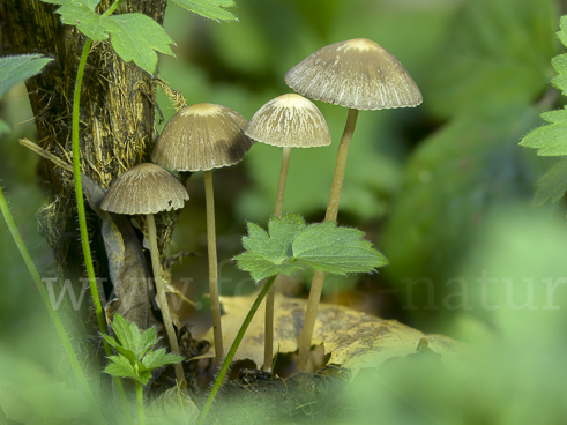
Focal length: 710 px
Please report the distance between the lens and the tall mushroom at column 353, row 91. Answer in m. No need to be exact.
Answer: 0.16 metres.
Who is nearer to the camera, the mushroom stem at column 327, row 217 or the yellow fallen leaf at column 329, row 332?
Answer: The mushroom stem.
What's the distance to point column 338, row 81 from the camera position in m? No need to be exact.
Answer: 0.16 metres.
